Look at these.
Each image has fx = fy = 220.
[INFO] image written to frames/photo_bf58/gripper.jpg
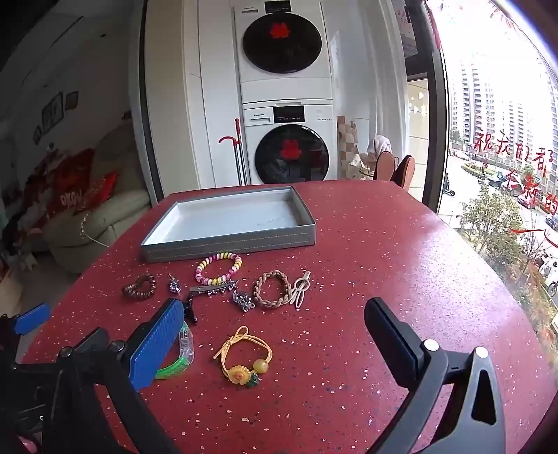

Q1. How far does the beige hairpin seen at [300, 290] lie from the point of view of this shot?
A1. 249 millimetres

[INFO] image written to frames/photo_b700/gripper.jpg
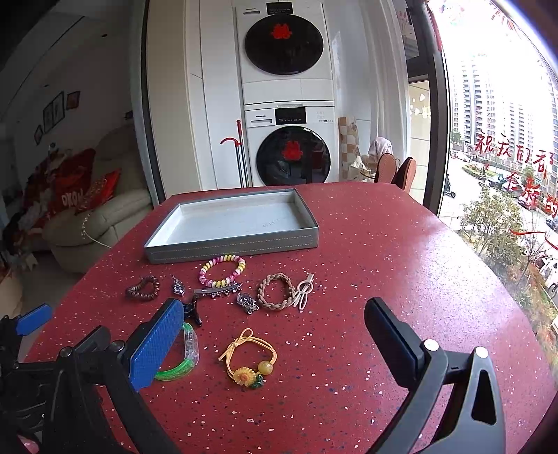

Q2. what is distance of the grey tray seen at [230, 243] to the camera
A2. 322 millimetres

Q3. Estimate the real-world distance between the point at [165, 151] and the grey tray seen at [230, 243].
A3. 1075 millimetres

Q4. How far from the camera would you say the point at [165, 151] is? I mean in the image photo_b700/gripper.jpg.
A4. 1075 millimetres

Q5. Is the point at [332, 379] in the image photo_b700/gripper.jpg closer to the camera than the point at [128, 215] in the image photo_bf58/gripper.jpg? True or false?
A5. true

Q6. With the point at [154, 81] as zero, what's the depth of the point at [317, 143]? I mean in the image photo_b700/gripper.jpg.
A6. 451 millimetres

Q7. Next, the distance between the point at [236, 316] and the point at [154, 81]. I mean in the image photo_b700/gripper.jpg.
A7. 1333 millimetres

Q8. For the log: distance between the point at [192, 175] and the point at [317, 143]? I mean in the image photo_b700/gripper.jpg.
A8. 819 millimetres

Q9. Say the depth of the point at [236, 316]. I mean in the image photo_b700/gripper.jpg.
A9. 234 millimetres

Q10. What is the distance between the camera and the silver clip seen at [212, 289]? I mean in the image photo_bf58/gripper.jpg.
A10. 257 millimetres

